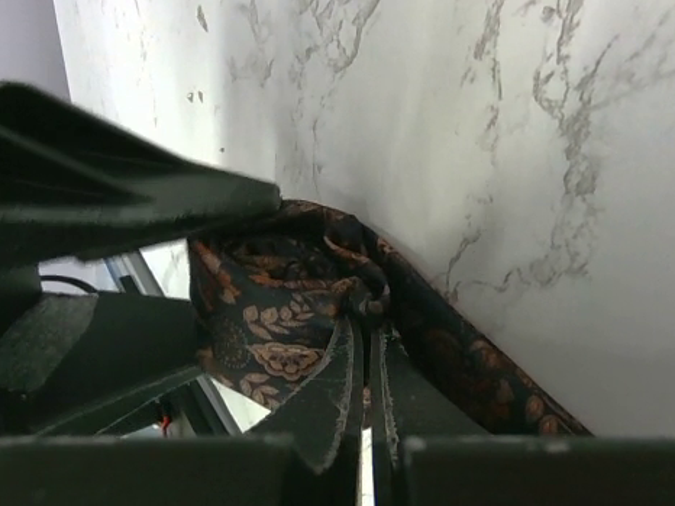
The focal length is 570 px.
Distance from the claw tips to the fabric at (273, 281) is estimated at 1 in.
